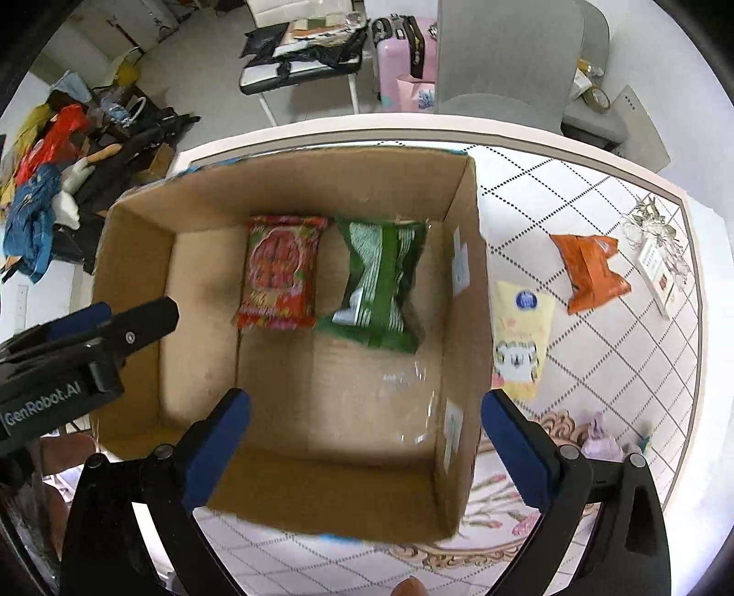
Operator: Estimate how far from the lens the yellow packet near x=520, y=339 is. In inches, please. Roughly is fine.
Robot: 8 inches
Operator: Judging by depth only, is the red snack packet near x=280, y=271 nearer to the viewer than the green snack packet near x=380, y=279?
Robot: no
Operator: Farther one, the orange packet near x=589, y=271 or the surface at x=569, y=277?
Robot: the surface at x=569, y=277
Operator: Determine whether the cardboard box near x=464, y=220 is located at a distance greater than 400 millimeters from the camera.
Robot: no
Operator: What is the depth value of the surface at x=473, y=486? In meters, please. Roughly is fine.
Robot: 0.23 meters
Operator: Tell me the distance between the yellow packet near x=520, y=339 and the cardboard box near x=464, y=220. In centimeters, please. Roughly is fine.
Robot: 10 centimeters
